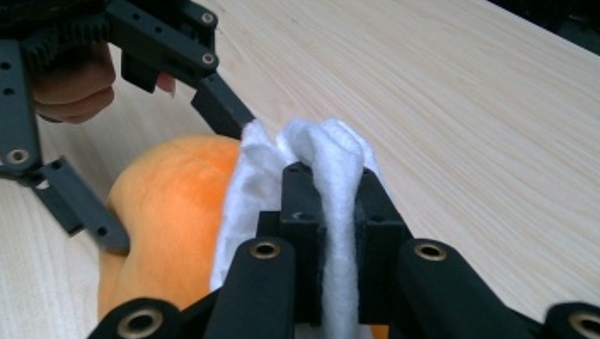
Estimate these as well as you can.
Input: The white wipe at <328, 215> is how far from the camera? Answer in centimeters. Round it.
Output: 8
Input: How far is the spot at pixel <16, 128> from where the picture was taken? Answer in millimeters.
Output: 121
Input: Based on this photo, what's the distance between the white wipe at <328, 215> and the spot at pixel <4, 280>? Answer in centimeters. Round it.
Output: 21
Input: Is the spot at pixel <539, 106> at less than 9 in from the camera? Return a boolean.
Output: False
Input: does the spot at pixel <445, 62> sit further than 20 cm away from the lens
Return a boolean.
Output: True
